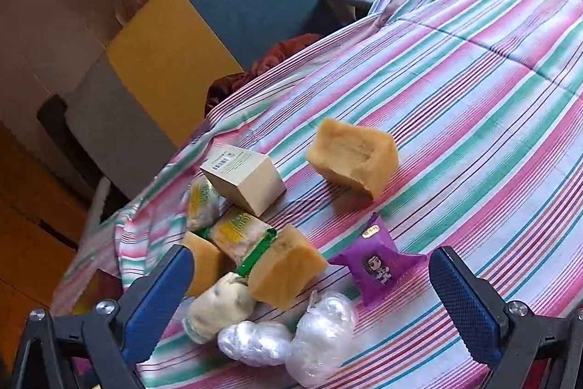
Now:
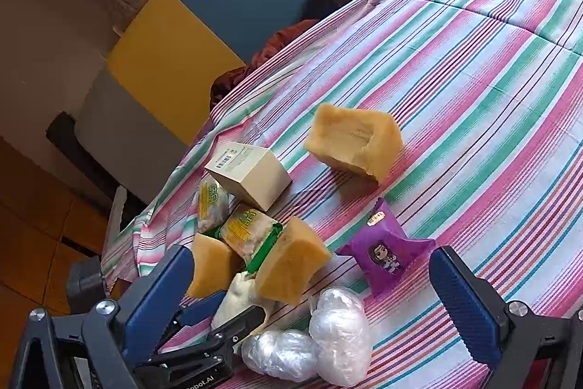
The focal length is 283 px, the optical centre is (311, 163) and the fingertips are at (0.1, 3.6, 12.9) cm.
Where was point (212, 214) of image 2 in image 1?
[202, 214]
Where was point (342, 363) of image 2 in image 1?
[329, 366]
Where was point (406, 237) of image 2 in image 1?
[398, 251]
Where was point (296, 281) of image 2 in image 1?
[290, 285]
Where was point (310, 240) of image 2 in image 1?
[309, 247]
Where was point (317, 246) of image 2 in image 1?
[316, 253]
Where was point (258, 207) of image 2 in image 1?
[251, 212]
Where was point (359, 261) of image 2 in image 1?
[353, 271]
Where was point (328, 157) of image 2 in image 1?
[326, 169]
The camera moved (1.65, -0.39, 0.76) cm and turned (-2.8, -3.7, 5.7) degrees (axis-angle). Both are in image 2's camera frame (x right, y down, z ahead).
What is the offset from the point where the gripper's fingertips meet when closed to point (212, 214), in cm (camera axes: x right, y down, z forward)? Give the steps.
Match in image 1: (202, 214)
Lens distortion: too large to triangulate
Depth ≈ 35.5 cm
Right of the camera ≈ -13.0 cm
Down from the camera ≈ 6.7 cm
Offset = (right, down, depth) - fingertips = (-13.0, 6.7, 35.5) - (0.1, 3.6, 12.9) = (-13.1, 3.1, 22.6) cm
Between the fingers? no
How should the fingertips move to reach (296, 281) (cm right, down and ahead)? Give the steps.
Match in image 1: (290, 285)
Lens distortion: small
Corrected for the turn = (290, 285) rotated by (2.8, 3.7, -5.7) degrees = (320, 269)
Disparity in x = 320 - 296 = 24 px
Pixels from centre = 320 - 311 = 9 px
Depth = (focal length × move right - pixels from centre × move ahead) / disparity = (283 × 1.65 - 9 × 0.76) / 24 = (466.95 - 6.84) / 24 = 460.11 / 24 = 19.2 cm
Right of the camera ≈ -1.1 cm
Down from the camera ≈ 8.5 cm
Offset = (right, down, depth) - fingertips = (-1.1, 8.5, 19.2) - (0.1, 3.6, 12.9) = (-1.2, 4.9, 6.3) cm
Between the fingers? no
